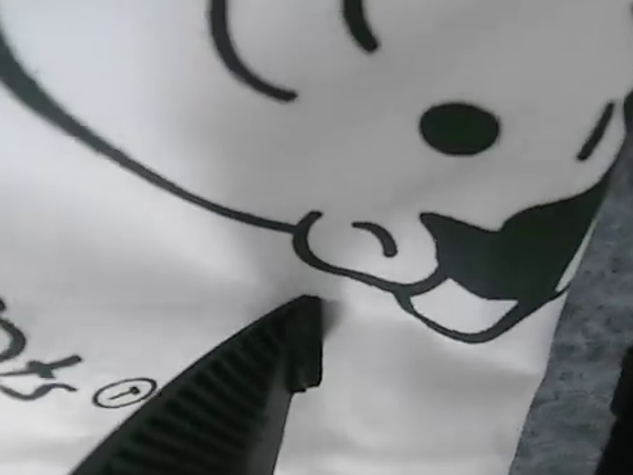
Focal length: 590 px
(1) Distance of the spot at (452, 43) from the lens in m? Reply in plain English.
Solution: The spot at (452, 43) appears at a camera distance of 0.084m.
(2) Compute the depth of the spot at (335, 152) in camera coordinates. I need it in m. Reply in plain English.
Solution: In this image, the depth of the spot at (335, 152) is roughly 0.095m.
(3) Depth reading at the spot at (126, 466) in m? Reply in plain English.
Solution: By my estimate, the spot at (126, 466) is 0.086m from the camera.
